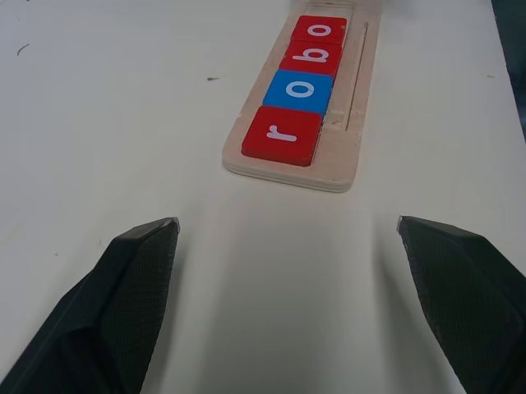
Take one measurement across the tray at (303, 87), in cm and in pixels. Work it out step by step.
Physical span: about 5.7 cm
Edges: (257, 80), (367, 98)
Span in the image = sqrt((367 - 257)^2 + (98 - 80)^2) = 111 px
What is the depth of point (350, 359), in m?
0.098
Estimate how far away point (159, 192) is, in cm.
13.8
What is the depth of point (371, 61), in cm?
17.9
